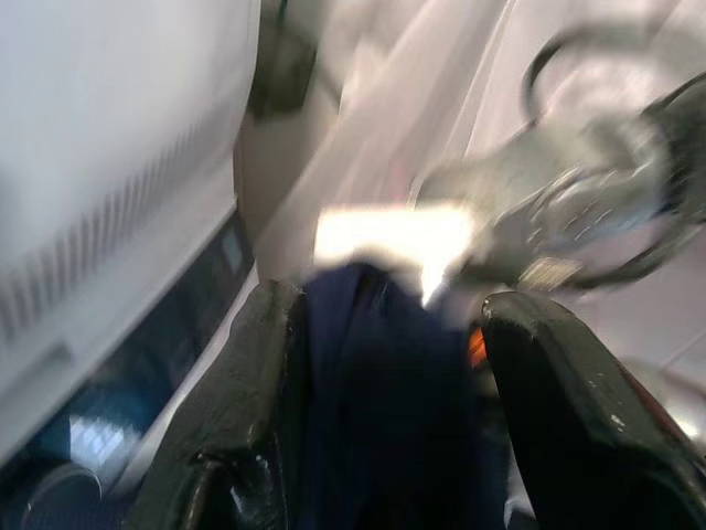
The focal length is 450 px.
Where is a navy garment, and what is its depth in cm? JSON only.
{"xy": [391, 442], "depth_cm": 8.5}
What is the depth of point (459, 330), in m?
0.099
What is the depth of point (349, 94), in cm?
38.9
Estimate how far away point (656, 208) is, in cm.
17.3
